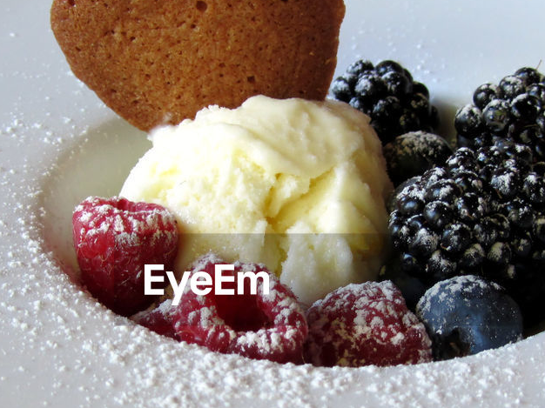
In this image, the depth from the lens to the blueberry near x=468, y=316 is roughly 0.27 m.
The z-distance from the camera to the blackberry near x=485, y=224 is 0.28 m.
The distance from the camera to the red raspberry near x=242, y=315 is 0.27 m.
